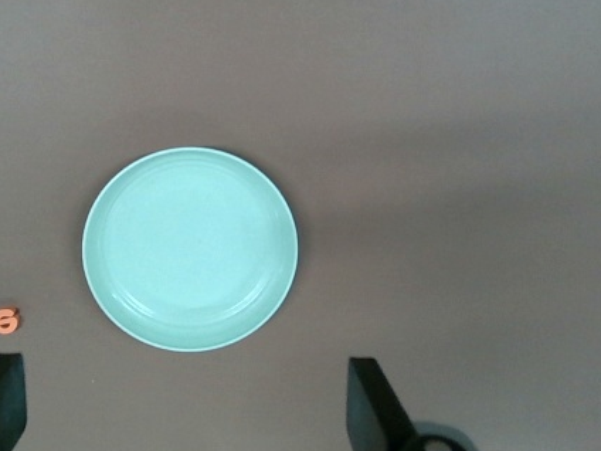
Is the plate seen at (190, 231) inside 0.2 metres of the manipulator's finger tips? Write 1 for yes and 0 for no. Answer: 0
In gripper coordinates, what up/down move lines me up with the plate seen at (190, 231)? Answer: 0.041 metres down
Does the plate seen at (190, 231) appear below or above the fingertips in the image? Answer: above
